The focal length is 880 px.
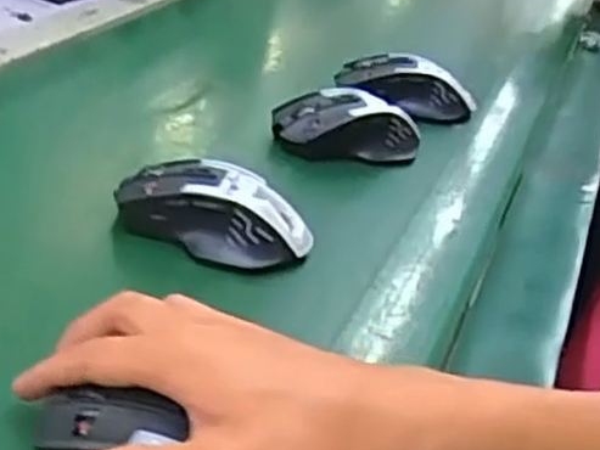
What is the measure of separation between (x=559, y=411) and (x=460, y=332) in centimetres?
16.4

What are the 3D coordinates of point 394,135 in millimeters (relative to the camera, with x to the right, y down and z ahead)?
(67, -66, 660)

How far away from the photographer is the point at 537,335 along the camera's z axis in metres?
0.489

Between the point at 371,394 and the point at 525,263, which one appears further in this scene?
the point at 525,263

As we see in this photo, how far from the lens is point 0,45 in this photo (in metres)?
0.728

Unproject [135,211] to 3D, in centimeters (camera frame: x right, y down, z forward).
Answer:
(-9.5, -0.8, 49.6)

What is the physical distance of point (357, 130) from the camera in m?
0.642

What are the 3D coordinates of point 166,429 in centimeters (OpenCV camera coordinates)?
(-4.9, 7.5, 31.9)

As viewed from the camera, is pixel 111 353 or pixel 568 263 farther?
pixel 568 263

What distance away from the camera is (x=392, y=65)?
0.755 metres

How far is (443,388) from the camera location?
1.062ft

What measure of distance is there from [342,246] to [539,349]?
7.23 inches

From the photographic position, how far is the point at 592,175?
0.697 meters

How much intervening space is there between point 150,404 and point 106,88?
470mm

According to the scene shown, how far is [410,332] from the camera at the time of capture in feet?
1.576

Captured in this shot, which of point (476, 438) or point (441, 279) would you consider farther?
point (441, 279)

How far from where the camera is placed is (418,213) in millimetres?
624

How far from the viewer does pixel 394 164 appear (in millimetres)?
662

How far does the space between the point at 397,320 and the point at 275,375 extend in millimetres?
188

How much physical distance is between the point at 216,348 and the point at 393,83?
18.57 inches

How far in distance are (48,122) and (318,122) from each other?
21.9cm
